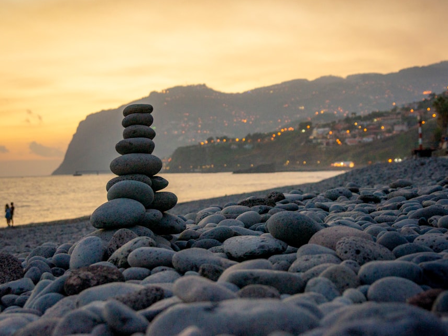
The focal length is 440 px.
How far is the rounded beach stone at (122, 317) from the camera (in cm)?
213.5
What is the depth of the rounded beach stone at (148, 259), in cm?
355.9
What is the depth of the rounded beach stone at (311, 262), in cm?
320.3
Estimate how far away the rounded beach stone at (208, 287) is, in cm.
236.7
